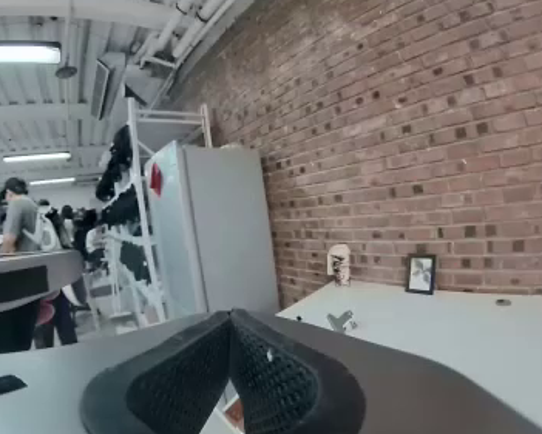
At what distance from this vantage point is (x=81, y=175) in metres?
3.678

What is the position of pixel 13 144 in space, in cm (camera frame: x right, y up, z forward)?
(-460.3, 124.9, 254.5)

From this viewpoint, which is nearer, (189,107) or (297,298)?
(297,298)

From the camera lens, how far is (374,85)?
2.923 feet

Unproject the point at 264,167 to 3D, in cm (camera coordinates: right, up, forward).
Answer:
(-3.4, 30.7, 143.5)

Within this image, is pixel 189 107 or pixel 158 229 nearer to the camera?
pixel 158 229

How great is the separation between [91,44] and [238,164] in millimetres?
2034

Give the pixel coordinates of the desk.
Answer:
[497, 354]

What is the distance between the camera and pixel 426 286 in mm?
842

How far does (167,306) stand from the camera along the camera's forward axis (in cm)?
134.1

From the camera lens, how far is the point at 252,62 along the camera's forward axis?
4.412 feet

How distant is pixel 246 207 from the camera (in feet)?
4.126

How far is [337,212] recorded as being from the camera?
1.139 metres

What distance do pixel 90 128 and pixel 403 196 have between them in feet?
15.394

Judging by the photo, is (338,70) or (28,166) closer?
(338,70)

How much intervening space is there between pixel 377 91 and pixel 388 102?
6.8 centimetres

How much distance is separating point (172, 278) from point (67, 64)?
78.97 inches

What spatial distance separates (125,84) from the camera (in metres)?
1.684
